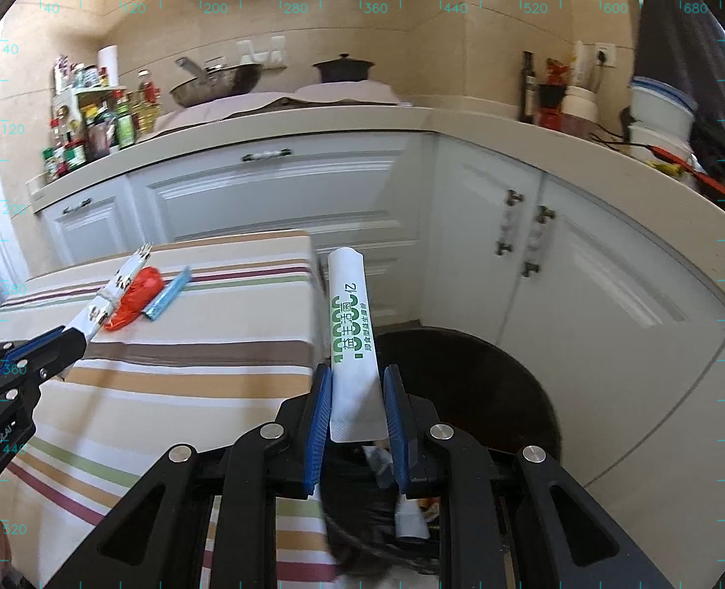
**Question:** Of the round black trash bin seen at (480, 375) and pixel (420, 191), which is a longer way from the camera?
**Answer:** pixel (420, 191)

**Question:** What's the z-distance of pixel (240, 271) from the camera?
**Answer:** around 0.354 m

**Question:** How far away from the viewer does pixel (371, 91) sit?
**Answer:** around 0.688 m

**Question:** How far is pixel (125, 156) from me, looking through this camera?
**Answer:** around 0.521 m

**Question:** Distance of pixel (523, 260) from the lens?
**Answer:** around 0.452 m

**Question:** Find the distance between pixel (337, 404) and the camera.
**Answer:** around 0.116 m

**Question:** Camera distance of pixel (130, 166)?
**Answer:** around 0.542 m

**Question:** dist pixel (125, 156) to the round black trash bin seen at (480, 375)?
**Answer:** around 0.877 m

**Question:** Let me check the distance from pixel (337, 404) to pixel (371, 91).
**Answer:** around 0.825 m

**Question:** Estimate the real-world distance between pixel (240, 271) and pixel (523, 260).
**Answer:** around 0.431 m

